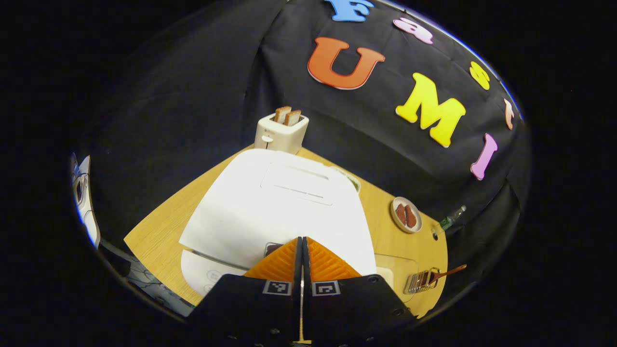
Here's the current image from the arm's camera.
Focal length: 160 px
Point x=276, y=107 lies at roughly 66.9 centimeters from the camera.
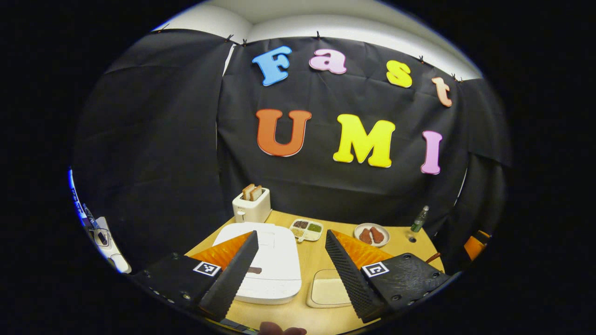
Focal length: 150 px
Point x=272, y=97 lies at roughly 76.8 centimeters from the camera.
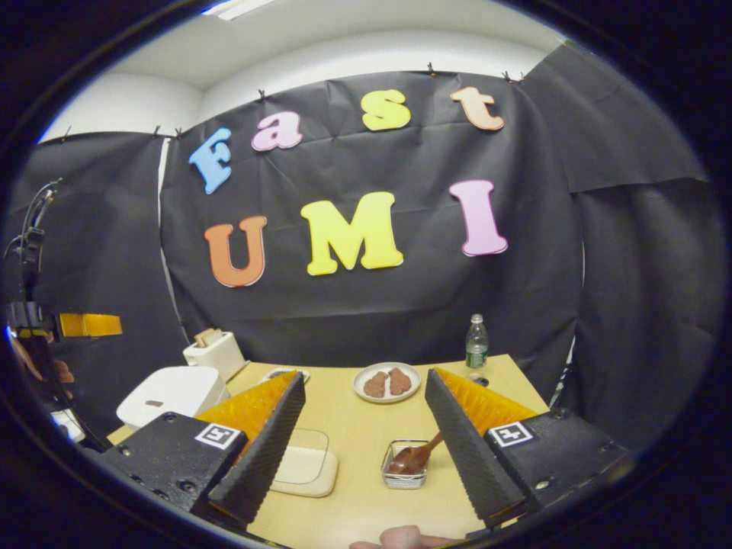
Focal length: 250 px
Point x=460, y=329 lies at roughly 80.7 centimeters from the camera.
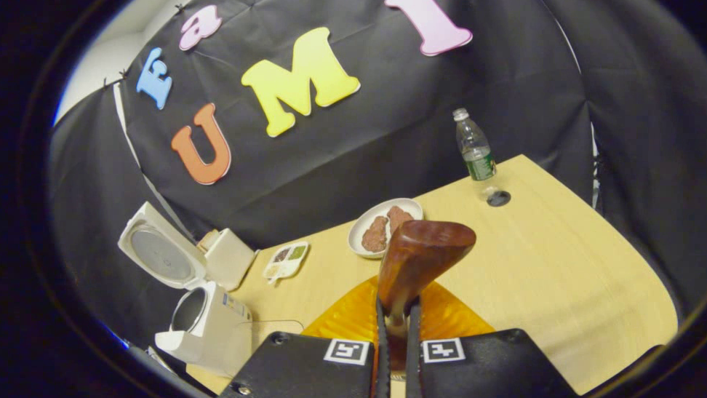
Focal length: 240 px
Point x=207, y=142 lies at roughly 75.9 centimeters from the camera.
